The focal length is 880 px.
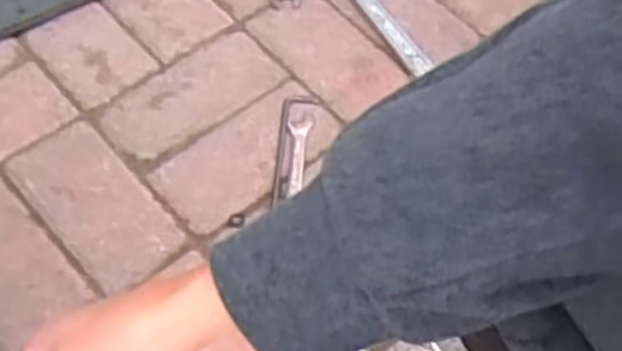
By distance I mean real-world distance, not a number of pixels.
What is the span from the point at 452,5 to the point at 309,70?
0.19 metres

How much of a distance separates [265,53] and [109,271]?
29.1cm

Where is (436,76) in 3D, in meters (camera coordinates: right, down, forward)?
(0.051, -0.040, 0.356)

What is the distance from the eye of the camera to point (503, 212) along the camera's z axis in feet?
1.04

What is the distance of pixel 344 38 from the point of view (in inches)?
38.11

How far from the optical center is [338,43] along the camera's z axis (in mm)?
964

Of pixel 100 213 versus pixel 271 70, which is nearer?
pixel 100 213

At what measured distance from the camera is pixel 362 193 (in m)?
0.33

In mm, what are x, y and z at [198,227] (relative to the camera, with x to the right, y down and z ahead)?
(-107, 49, 851)

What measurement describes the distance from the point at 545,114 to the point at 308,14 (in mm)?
700

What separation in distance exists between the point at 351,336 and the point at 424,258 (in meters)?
0.05

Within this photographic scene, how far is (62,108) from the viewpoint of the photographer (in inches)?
35.92

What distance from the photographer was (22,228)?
83.8cm

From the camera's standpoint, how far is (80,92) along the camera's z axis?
36.35 inches

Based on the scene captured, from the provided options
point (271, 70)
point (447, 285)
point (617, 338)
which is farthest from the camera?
point (271, 70)

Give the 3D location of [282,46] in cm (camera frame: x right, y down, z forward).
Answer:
(-3.1, -14.1, 96.3)

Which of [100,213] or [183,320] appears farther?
[100,213]

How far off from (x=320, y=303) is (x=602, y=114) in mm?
124

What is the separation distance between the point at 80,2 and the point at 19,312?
0.36 m

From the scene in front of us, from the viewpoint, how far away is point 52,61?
0.94 m

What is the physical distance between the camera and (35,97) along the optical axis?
91.6cm

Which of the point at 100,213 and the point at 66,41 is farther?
the point at 66,41

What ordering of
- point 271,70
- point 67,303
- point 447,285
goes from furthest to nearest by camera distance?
1. point 271,70
2. point 67,303
3. point 447,285
